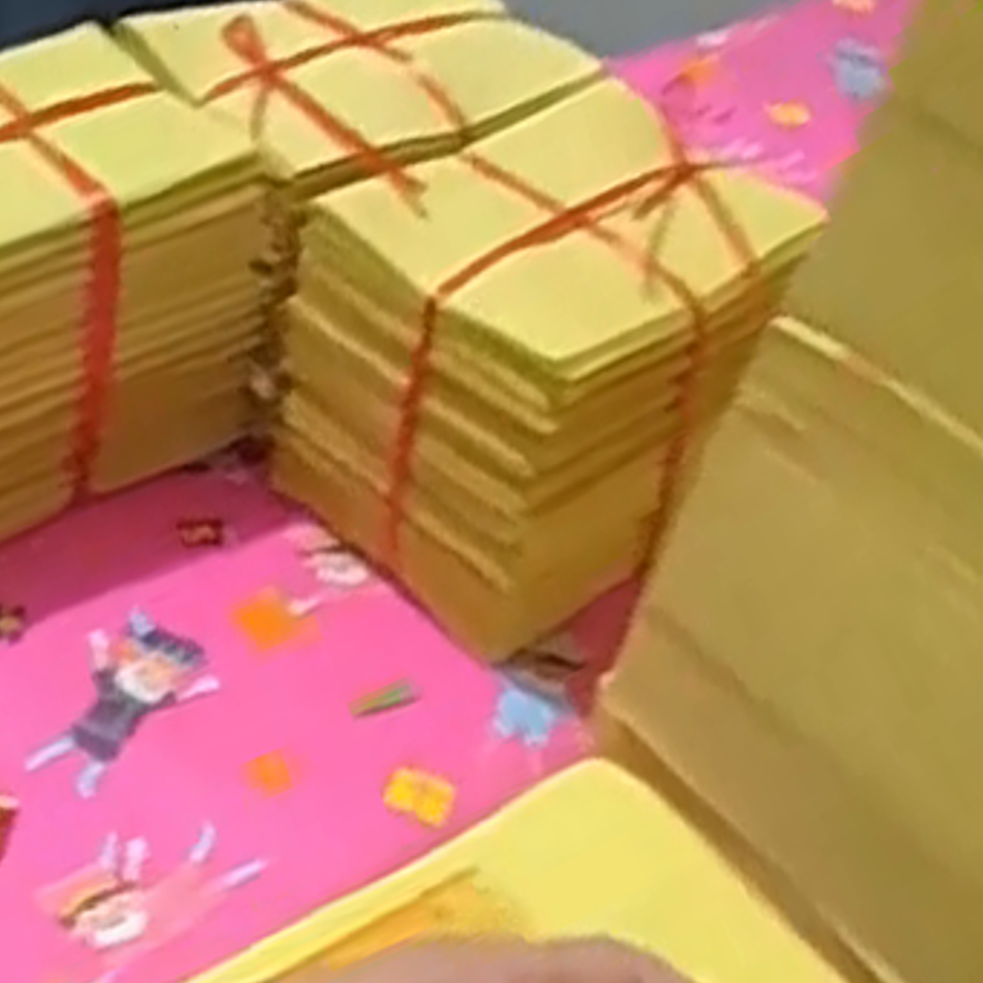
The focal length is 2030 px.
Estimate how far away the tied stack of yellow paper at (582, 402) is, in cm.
75.2
